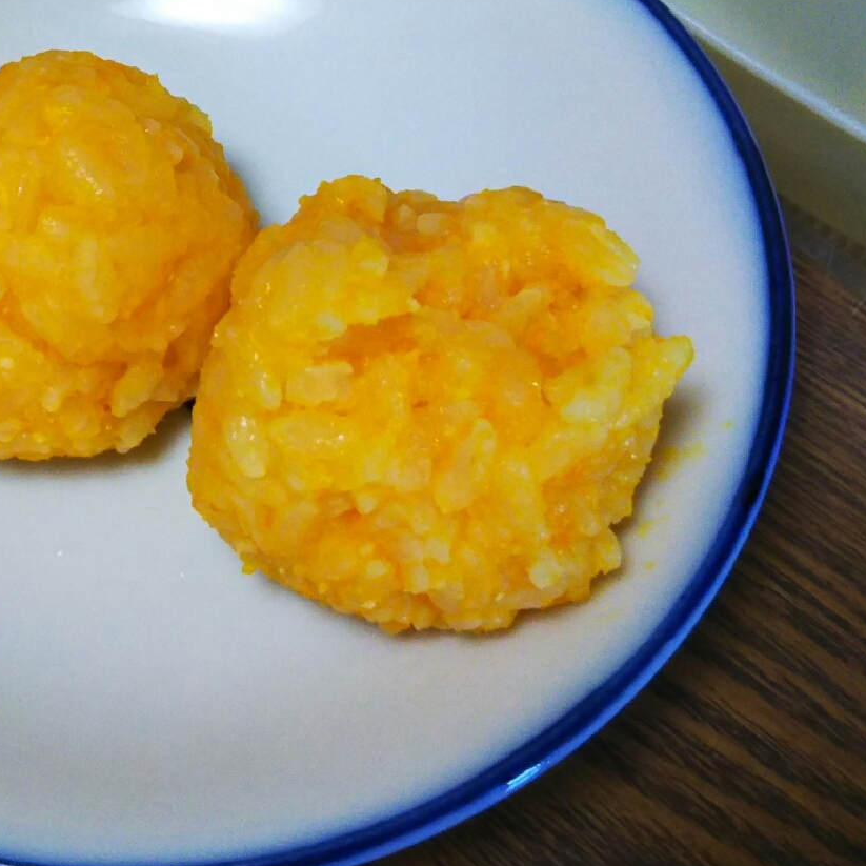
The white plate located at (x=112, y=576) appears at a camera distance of 21 centimeters.
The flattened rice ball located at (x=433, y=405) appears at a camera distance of 18 centimeters.
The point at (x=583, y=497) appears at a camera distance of 18 centimeters.
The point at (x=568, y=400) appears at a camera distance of 18 centimeters.
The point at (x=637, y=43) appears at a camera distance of 21 centimeters.
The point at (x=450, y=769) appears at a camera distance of 18 centimeters.
